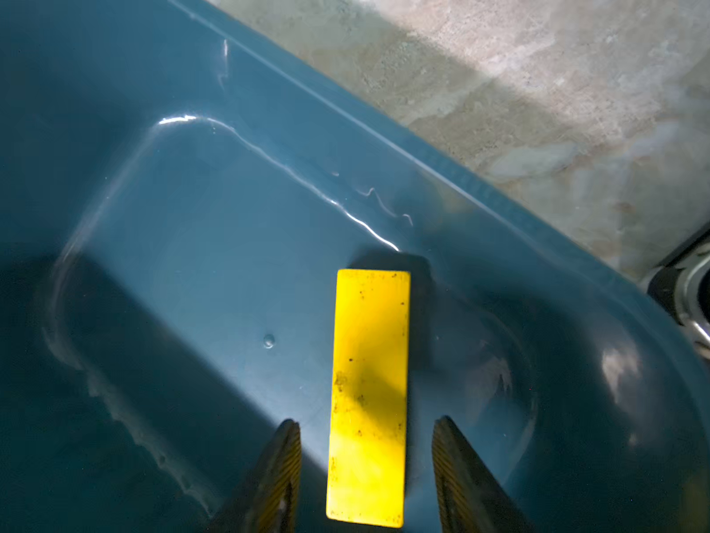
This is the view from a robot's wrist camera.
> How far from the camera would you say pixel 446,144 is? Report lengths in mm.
133
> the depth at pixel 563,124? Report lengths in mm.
128
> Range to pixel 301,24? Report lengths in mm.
143
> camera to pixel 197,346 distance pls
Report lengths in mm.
136
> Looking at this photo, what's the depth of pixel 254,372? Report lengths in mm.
132
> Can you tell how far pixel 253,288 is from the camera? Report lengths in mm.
134
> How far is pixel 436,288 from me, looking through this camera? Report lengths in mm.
125
